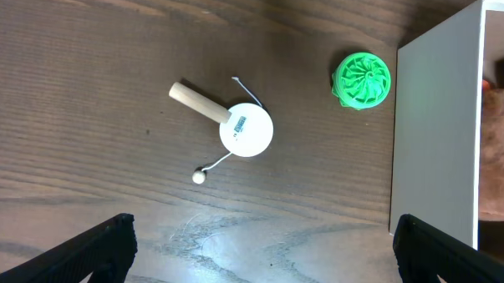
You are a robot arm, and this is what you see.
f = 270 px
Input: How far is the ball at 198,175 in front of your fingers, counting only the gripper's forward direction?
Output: The fingertips would come level with the ball at 198,175 after a forward move of 139 mm.
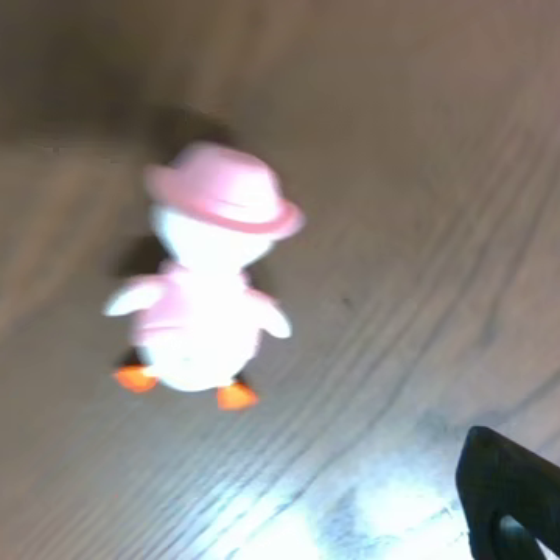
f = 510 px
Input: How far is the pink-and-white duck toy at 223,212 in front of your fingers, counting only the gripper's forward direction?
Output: The fingertips would come level with the pink-and-white duck toy at 223,212 after a forward move of 120 mm.
